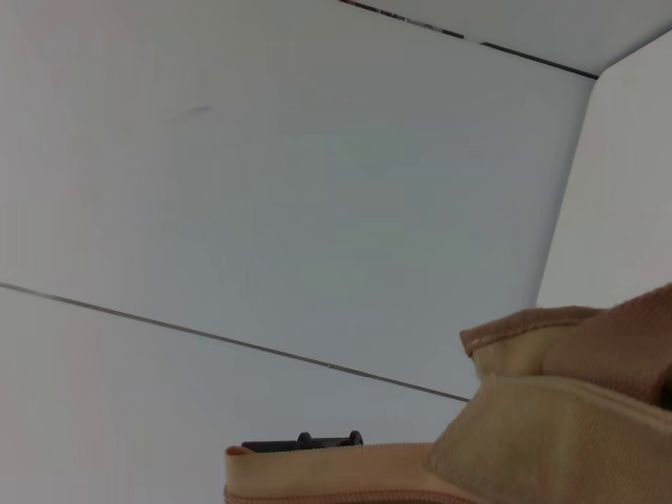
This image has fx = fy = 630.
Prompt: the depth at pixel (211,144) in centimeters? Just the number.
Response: 68.6

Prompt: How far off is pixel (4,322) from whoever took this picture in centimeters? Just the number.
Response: 66.2

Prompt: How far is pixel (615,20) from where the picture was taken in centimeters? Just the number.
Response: 60.1

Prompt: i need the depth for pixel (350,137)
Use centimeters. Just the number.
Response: 70.1

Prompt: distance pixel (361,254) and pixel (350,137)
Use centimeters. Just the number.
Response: 13.1

